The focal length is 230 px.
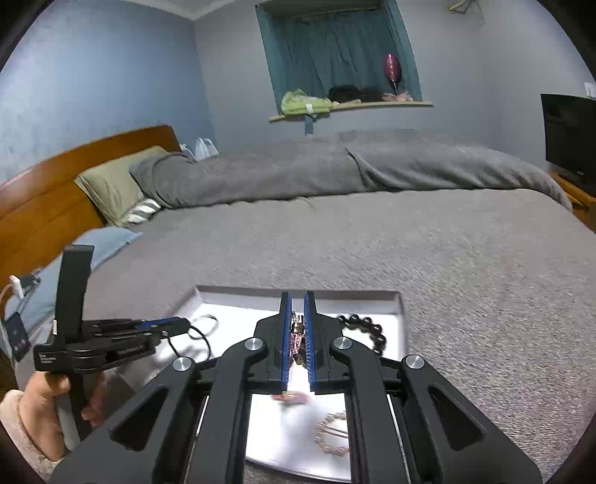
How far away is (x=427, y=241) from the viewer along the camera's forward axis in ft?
1.147

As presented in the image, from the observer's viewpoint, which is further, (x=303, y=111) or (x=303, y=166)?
(x=303, y=111)

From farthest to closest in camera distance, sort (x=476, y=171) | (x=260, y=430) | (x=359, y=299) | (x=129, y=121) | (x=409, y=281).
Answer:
(x=129, y=121)
(x=476, y=171)
(x=409, y=281)
(x=359, y=299)
(x=260, y=430)

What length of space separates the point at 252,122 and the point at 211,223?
1.889 metres

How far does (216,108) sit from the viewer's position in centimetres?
209.5

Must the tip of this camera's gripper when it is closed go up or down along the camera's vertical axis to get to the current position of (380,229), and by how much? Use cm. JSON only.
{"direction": "up", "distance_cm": 6.4}

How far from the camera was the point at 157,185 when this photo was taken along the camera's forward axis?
96.3 centimetres

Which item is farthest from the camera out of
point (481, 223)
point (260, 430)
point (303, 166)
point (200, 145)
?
point (200, 145)

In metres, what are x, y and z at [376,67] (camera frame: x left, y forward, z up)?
(-0.950, 1.958, 2.058)

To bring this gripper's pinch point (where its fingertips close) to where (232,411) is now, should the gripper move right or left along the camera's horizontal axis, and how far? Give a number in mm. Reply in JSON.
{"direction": "left", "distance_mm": 17}

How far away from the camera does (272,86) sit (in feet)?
6.147

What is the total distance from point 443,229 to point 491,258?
0.124m

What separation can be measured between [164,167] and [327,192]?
0.891 meters

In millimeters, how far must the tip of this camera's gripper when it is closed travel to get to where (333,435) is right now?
119

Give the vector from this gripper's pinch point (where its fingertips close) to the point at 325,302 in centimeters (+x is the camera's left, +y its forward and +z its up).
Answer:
(-3.3, 12.7, -3.0)

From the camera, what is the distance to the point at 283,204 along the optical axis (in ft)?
2.213

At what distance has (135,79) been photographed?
1130mm

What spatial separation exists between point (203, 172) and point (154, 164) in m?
0.310

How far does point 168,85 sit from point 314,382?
7.799ft

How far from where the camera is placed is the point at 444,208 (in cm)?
44.0

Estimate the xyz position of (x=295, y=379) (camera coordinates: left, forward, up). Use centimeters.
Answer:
(0.0, 19.2, -13.0)

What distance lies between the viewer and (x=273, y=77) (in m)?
1.836

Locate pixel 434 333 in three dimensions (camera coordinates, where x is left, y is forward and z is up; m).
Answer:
(-0.146, 0.195, -0.093)

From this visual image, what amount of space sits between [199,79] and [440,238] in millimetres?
2671

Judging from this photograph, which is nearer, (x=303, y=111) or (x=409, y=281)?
(x=409, y=281)

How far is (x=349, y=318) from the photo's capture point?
23.2cm
